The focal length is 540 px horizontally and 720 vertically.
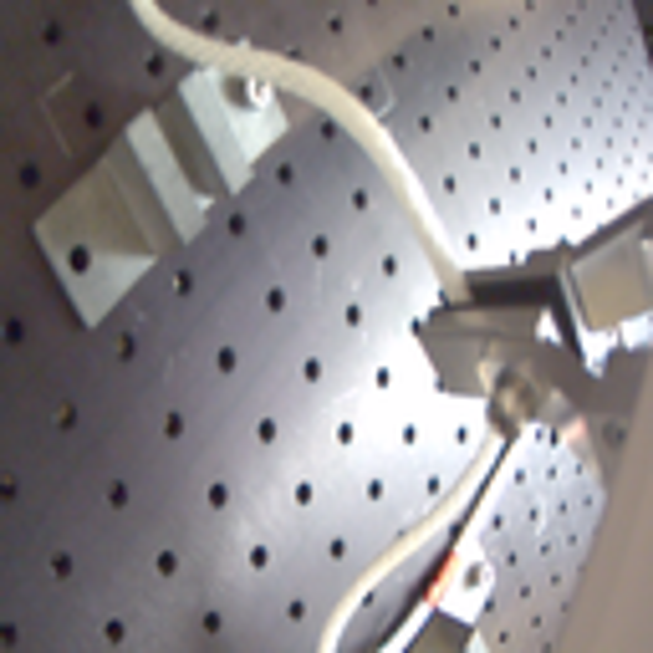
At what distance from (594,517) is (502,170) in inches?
7.86

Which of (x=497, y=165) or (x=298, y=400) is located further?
(x=497, y=165)

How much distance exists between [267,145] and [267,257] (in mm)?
30

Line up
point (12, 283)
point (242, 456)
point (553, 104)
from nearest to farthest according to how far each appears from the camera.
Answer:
point (12, 283) → point (242, 456) → point (553, 104)

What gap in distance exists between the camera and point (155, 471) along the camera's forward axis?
164 millimetres

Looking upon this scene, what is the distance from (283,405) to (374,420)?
4.4 centimetres

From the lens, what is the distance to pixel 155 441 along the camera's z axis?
0.164 m

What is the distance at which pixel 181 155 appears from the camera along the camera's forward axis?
0.539 ft

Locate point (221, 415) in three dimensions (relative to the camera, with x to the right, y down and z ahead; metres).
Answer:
(-0.037, 0.022, 0.178)

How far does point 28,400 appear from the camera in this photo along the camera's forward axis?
0.140 m

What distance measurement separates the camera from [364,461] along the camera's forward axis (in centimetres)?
21.4

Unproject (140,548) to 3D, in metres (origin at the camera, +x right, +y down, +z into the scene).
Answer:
(-0.061, 0.053, 0.160)

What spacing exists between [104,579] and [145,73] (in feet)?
0.403

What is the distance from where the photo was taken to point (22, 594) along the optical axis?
0.450ft

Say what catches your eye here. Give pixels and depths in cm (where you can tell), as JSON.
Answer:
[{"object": "cable", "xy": [400, 176]}, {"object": "diagonal two-pronged grey clip", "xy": [150, 170], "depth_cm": 13.4}]

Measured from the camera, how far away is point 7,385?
13.7 centimetres

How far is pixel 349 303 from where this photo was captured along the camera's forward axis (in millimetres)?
210

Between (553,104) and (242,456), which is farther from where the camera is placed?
(553,104)
